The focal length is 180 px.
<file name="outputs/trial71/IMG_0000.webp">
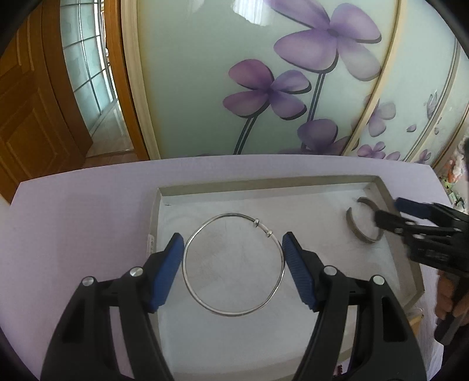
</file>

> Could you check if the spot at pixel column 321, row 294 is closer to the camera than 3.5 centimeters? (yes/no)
no
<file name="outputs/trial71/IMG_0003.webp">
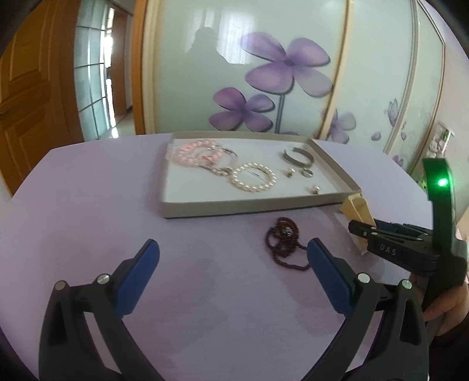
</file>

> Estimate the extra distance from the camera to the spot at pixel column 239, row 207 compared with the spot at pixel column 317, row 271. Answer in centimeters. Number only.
11.4
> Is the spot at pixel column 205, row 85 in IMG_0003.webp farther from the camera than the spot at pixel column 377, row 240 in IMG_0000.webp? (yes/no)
yes
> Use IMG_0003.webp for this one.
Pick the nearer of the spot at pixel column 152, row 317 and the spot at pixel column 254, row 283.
spot at pixel column 152, row 317
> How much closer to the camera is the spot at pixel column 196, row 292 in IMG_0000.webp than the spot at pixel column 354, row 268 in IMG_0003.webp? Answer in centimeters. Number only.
3.2
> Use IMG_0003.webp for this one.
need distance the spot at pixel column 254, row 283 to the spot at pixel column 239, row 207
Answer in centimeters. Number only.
8.6
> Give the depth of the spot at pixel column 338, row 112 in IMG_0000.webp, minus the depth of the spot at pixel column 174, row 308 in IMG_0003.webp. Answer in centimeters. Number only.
42.5
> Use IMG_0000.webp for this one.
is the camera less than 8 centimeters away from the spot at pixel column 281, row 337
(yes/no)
no
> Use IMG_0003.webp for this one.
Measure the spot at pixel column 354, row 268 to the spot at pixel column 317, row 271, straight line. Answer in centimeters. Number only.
13.0
